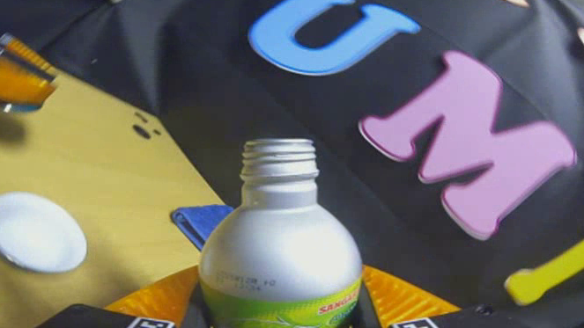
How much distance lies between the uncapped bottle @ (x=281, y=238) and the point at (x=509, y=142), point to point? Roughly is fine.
I get 0.54 m.

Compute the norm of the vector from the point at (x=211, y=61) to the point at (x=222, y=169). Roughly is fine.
I get 0.28 m.

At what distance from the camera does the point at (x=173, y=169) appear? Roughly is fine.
I'd estimate 0.50 m.

